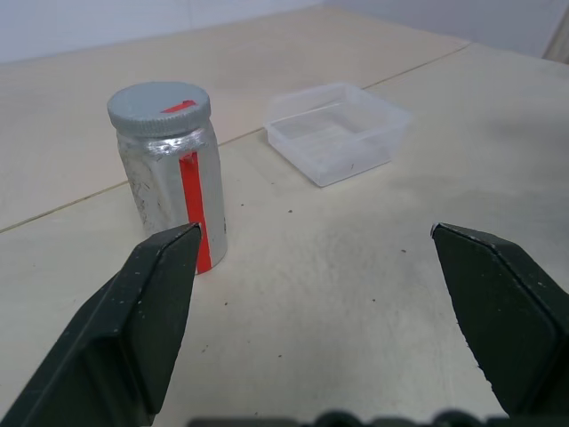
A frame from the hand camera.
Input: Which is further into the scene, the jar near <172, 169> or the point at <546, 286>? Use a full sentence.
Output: Between the point at <546, 286> and the jar near <172, 169>, the one that lies farther from the camera is the jar near <172, 169>.
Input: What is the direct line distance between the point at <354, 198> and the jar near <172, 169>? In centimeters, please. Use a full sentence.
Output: A straight line from the point at <354, 198> to the jar near <172, 169> would be 16.6 centimeters long.
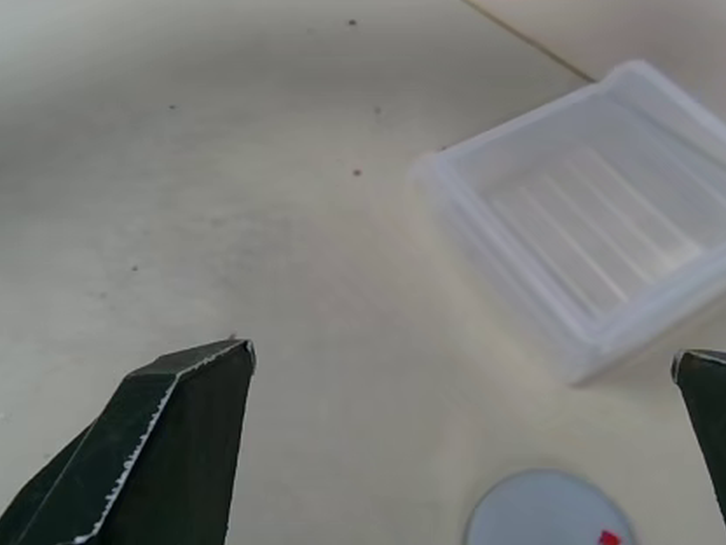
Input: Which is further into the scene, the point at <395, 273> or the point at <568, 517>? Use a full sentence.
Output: Between the point at <568, 517> and the point at <395, 273>, the one that lies farther from the camera is the point at <395, 273>.
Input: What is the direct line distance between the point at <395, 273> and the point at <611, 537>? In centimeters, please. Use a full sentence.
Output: A straight line from the point at <395, 273> to the point at <611, 537> would be 10.8 centimeters long.
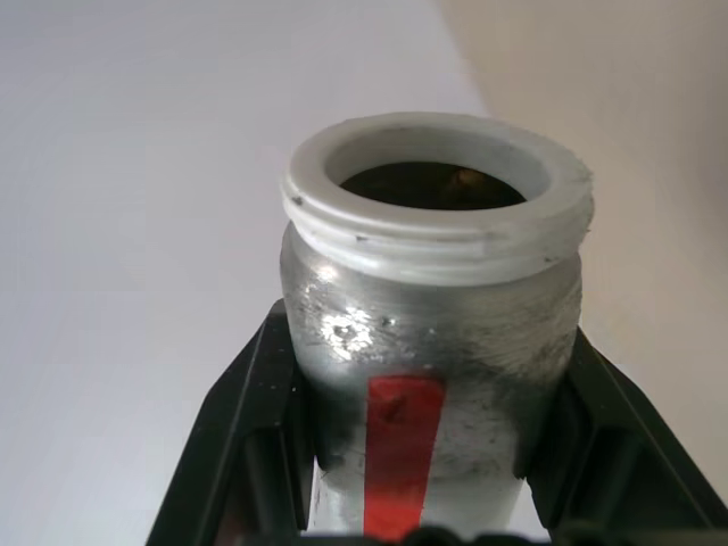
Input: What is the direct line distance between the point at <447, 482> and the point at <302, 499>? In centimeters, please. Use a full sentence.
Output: A straight line from the point at <447, 482> to the point at <302, 499> would be 2.3 centimeters long.
